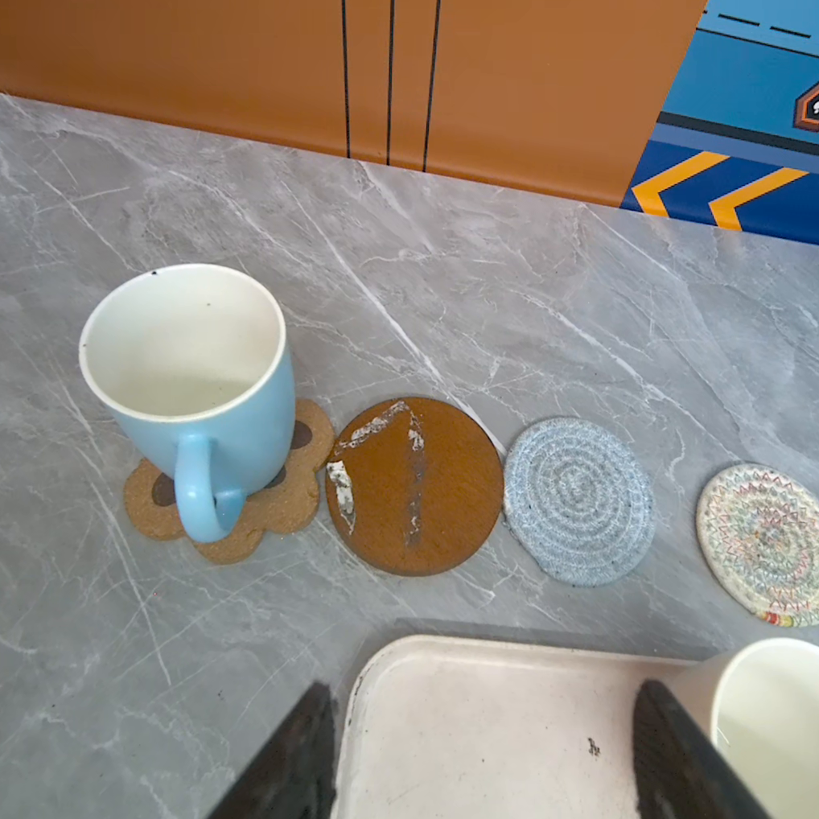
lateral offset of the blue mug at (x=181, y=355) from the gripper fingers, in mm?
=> 158 millimeters left.
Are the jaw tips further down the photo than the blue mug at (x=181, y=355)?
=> Yes.
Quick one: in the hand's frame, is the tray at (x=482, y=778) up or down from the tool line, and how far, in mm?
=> 186 millimeters down.
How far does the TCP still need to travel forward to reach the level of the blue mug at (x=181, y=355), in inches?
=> About 8.1 inches.
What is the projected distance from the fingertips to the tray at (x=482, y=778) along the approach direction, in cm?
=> About 10.0 centimeters.
